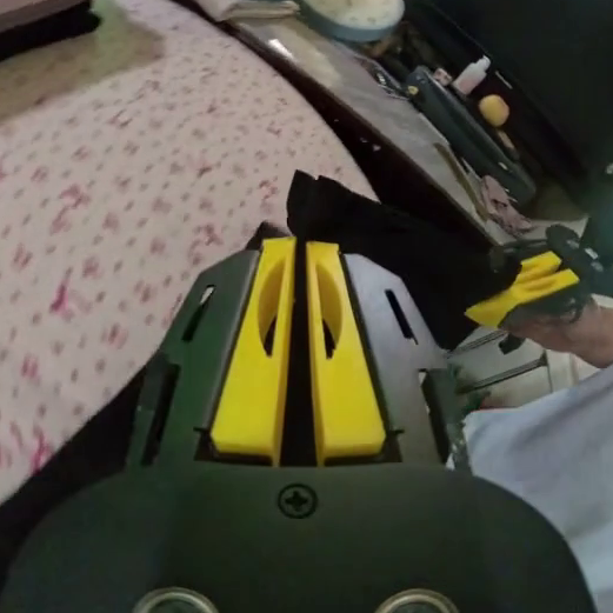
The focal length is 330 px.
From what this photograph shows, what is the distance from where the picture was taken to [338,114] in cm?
61.1

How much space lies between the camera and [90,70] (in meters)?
0.324

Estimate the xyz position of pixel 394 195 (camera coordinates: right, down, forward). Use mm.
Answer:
(201, -245, 704)

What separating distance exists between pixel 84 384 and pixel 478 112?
111.0cm

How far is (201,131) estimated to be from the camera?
0.395m

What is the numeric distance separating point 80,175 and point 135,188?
63 millimetres

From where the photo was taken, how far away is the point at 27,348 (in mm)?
209

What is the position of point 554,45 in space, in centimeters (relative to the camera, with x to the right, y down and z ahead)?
(75.4, -72.8, 60.7)

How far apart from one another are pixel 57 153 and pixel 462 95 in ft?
3.391

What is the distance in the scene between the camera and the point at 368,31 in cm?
75.4

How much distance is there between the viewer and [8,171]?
0.767 ft

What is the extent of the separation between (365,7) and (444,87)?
1.184 feet

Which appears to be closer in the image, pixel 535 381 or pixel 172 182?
pixel 172 182

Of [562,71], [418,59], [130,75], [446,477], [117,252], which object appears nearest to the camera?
[446,477]

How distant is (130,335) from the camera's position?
0.263 m

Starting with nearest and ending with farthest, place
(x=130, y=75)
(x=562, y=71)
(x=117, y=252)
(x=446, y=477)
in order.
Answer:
(x=446, y=477)
(x=117, y=252)
(x=130, y=75)
(x=562, y=71)

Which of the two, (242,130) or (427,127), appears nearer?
(242,130)

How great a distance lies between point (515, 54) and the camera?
2.287 ft

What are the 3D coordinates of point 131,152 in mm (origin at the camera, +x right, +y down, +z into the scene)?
(-205, -171, 324)

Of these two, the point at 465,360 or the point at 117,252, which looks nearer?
the point at 117,252

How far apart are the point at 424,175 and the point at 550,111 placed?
0.578 meters

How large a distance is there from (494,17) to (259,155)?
0.959 meters

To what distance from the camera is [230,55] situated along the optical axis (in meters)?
0.506
